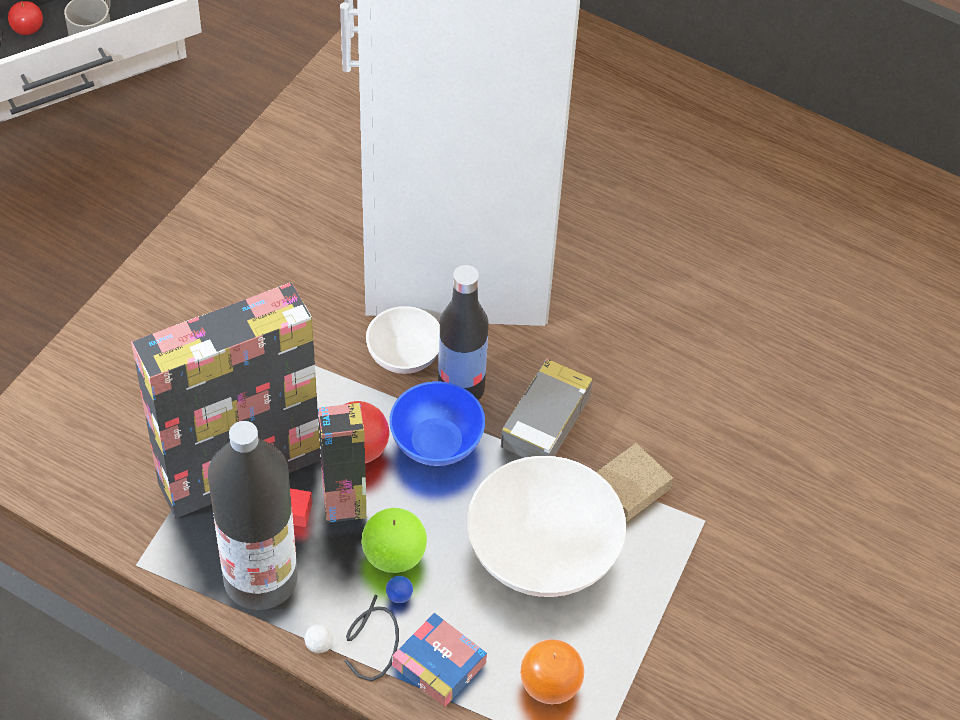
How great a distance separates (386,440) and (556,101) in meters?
0.48

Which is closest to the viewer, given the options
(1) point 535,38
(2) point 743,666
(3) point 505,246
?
(1) point 535,38

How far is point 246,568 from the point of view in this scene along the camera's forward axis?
2.23 m

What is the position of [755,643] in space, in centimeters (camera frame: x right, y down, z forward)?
(32.4, 33.3, 230.7)

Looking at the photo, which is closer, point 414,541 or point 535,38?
point 535,38

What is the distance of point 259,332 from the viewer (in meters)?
2.18

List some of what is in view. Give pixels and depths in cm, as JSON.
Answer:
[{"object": "bowl", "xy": [437, 423], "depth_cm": 246.7}, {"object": "ball", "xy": [399, 589], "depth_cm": 229.7}]

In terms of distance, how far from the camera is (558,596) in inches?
91.84

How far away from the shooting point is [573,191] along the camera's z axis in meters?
2.71

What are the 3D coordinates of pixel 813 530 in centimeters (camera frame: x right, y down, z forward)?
(40.8, 20.9, 240.0)

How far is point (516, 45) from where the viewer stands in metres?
2.15

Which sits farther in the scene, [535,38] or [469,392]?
[469,392]

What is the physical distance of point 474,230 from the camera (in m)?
2.41

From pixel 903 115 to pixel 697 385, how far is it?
521mm

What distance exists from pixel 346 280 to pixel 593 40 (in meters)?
0.57

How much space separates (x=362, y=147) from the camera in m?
2.30

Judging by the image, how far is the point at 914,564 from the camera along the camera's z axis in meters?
2.38

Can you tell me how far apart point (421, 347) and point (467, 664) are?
471 mm
